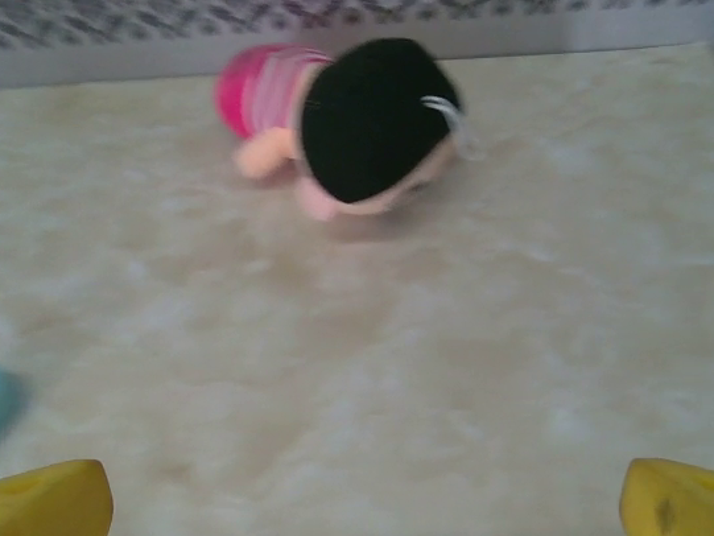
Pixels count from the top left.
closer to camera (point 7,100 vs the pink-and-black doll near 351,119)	pink-and-black doll near 351,119
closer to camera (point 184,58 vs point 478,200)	point 478,200
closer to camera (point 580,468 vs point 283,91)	point 580,468
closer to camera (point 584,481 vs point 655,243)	point 584,481
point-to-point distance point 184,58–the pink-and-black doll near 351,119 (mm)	237
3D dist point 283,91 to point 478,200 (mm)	147
